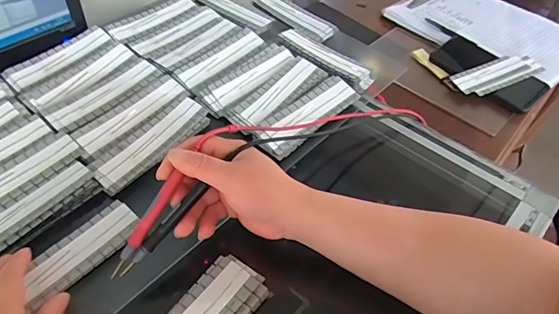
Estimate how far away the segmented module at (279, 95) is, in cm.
48.2
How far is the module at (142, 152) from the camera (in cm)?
43.0
